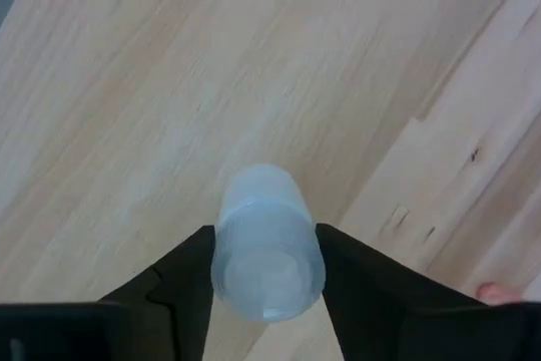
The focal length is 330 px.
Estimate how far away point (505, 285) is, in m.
0.282
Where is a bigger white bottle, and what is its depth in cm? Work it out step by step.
Position in the image: (267, 266)
Edges: (214, 256), (313, 231)
Size in the image = sqrt((313 - 214)**2 + (256 - 231)**2) = 102 px
Physical size ~ 2.9 cm
Distance = focal length * physical size / size in the image = 330 * 2.9 / 102 = 9.4 cm
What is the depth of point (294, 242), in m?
0.088
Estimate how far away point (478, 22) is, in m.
0.274
